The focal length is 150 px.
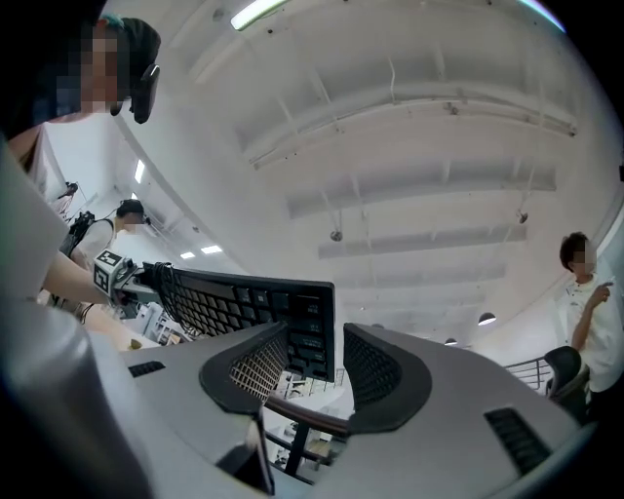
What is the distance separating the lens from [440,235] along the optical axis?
251.8 centimetres

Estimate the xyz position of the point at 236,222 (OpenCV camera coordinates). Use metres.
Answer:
(-1.062, -0.407, 1.911)

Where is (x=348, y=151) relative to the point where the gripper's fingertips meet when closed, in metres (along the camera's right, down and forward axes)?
(0.522, -1.482, 1.726)

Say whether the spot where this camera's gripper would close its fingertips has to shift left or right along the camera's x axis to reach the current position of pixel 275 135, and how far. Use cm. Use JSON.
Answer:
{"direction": "left", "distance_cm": 51.4}

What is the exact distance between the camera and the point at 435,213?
2226 millimetres

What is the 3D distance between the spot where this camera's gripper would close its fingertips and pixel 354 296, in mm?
5083

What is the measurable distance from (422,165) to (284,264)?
2908 mm

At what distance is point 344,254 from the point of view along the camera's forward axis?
137.91 inches

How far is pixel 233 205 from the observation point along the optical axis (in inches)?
72.98

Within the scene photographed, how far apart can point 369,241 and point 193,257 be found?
5.771m

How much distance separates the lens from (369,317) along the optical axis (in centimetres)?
524.0

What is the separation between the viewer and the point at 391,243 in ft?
9.874

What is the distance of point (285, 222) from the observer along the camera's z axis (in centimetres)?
284.7

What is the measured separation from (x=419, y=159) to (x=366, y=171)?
83.0cm

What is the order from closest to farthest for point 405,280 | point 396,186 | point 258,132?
point 258,132 → point 396,186 → point 405,280

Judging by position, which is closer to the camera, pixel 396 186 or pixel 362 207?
pixel 396 186

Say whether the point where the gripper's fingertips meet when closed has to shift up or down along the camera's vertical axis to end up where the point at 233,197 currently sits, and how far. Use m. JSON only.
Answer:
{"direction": "up", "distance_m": 0.813}

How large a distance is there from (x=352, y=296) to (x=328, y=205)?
3485 millimetres

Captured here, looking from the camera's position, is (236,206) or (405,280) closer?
(236,206)

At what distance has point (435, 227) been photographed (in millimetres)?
2436

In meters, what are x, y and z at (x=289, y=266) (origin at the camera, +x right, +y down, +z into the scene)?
(-0.474, 0.304, 2.970)

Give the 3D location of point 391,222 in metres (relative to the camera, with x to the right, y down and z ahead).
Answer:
(1.523, -0.560, 2.614)

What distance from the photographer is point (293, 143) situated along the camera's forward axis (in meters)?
1.792

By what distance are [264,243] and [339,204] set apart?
147.5 cm

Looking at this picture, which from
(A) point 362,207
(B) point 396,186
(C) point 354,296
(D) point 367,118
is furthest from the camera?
(C) point 354,296

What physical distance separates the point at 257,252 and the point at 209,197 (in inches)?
42.53

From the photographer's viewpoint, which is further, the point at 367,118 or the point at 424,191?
the point at 424,191
